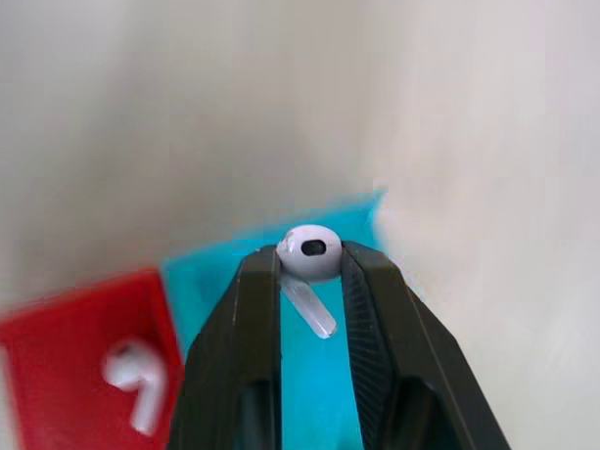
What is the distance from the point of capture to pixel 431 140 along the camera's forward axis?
6.36 inches

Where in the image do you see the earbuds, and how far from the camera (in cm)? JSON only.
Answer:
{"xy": [309, 254], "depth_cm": 9.7}

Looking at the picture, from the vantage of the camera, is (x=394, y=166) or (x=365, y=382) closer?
(x=365, y=382)

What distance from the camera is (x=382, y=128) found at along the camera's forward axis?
6.37 inches

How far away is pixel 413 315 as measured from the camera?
6.7cm

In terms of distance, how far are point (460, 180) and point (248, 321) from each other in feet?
0.411

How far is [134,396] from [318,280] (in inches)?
3.43

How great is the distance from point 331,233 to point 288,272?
1.5 centimetres

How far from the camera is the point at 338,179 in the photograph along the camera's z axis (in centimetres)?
15.8

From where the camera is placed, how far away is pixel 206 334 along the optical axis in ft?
0.215

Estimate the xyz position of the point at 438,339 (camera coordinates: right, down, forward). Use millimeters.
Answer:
(23, 19, 64)

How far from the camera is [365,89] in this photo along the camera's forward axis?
0.164 meters

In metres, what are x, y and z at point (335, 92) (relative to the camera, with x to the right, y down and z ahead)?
(0.015, -0.056, 0.163)

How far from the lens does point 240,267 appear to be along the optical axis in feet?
0.265

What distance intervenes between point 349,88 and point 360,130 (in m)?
0.019

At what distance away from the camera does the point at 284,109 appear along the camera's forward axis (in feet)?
0.530
